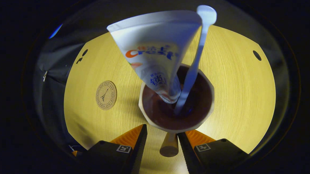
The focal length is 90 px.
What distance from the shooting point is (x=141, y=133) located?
0.104m

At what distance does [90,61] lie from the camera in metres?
0.287

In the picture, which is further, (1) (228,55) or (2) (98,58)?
(2) (98,58)

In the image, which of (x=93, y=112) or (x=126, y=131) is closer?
(x=126, y=131)

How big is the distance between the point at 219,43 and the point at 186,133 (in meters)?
0.271

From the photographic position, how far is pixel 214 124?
0.131m

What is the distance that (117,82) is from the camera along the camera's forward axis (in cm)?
21.3

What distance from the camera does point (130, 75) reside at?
0.207 meters

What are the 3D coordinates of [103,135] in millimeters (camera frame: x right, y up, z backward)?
(-166, -173, -193)

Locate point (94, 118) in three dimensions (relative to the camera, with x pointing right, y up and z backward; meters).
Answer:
(-0.207, -0.116, -0.214)

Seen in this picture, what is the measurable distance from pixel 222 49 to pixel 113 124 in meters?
0.381

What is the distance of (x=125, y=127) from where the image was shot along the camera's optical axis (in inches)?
7.14

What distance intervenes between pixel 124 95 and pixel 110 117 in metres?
0.085

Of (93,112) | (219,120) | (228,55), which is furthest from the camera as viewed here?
(93,112)

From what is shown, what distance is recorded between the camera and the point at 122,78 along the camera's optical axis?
0.212m

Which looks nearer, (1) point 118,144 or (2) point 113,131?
(1) point 118,144

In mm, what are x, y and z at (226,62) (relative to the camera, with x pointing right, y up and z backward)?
(174, 69, -150)

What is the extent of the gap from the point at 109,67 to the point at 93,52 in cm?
20.2

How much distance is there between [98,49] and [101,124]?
344 millimetres

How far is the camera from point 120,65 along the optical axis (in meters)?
0.225

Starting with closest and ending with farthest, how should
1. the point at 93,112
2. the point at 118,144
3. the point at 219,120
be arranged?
the point at 118,144
the point at 219,120
the point at 93,112

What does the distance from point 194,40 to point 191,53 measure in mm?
61

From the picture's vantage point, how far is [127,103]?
0.193 meters
